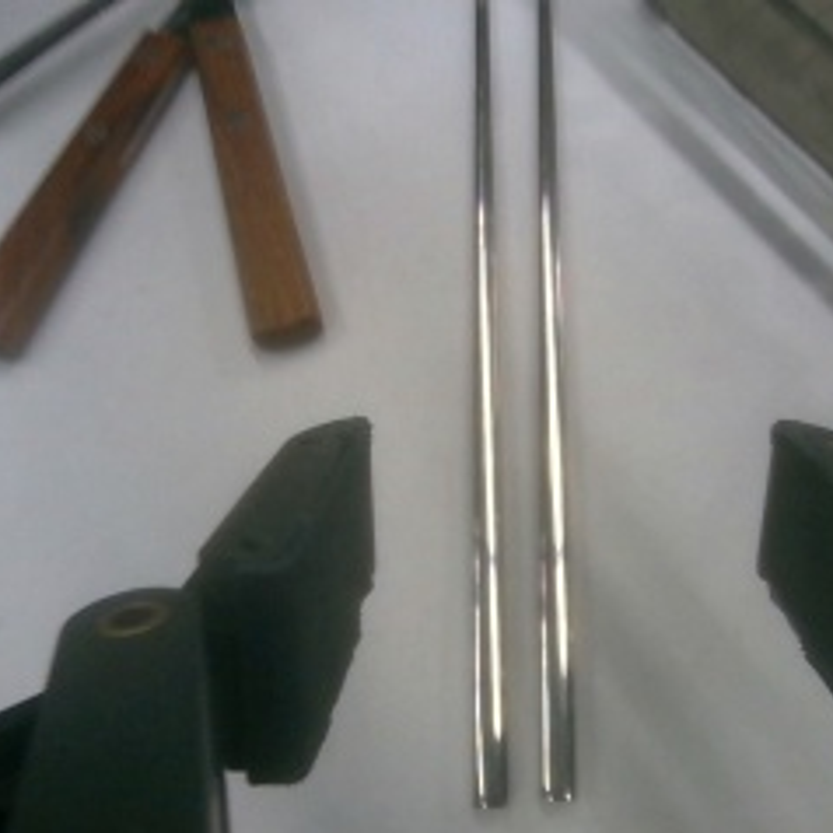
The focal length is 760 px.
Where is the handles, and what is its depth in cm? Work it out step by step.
Pixel: (232, 190)
Edges: (221, 186), (279, 172)
Apparent span = sqrt((279 - 221)**2 + (186 - 172)**2) = 60 px
True span ~ 1.4 cm
Distance = focal length * true span / apparent span = 760 * 1.4 / 60 = 17.7 cm
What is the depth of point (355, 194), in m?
0.193
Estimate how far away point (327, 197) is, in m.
0.193
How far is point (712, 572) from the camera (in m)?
0.157
